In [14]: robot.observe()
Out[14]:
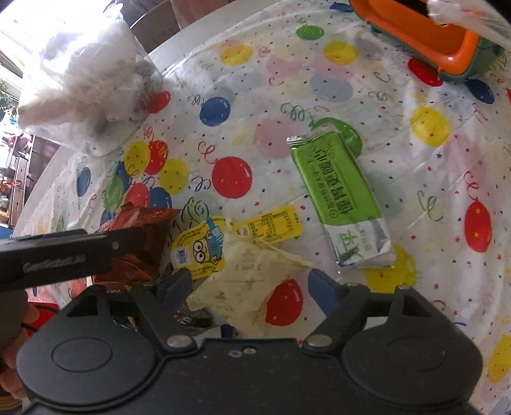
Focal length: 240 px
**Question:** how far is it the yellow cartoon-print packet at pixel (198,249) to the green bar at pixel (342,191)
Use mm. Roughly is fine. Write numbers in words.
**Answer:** one hundred twenty-nine millimetres

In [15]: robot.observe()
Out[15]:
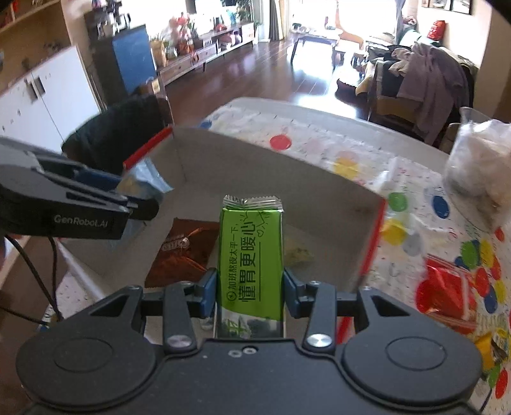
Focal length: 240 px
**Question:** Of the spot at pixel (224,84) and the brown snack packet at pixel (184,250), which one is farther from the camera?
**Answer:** the spot at pixel (224,84)

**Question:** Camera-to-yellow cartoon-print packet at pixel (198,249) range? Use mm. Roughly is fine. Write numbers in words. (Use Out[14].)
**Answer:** two hundred six millimetres

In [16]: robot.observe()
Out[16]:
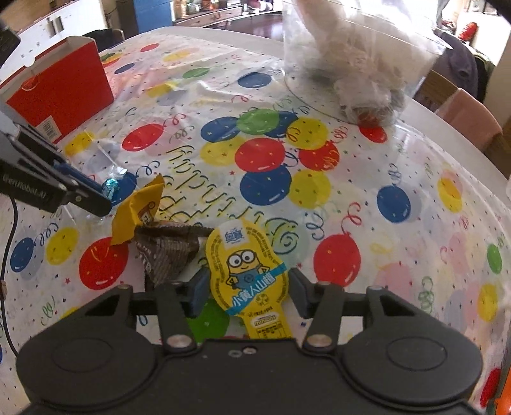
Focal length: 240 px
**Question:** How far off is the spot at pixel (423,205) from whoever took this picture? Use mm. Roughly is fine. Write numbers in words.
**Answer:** two hundred four millimetres

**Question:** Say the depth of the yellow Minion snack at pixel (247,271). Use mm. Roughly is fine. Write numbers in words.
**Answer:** one hundred forty-three millimetres

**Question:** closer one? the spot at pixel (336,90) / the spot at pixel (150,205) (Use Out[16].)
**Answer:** the spot at pixel (150,205)

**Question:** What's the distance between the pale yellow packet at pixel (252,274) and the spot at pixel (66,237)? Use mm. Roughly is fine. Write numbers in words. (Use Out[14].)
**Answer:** one hundred ten millimetres

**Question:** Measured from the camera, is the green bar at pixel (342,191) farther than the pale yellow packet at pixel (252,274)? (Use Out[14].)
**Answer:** yes

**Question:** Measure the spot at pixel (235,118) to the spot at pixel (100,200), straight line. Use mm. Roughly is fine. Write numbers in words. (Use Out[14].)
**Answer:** two hundred seventeen millimetres

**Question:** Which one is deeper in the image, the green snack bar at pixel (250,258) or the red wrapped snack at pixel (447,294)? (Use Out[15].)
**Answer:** the red wrapped snack

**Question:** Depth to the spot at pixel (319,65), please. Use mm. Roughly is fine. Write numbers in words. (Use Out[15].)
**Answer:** two thousand seven hundred seventy-eight millimetres

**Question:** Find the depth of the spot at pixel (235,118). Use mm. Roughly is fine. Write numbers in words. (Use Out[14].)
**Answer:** two hundred forty millimetres

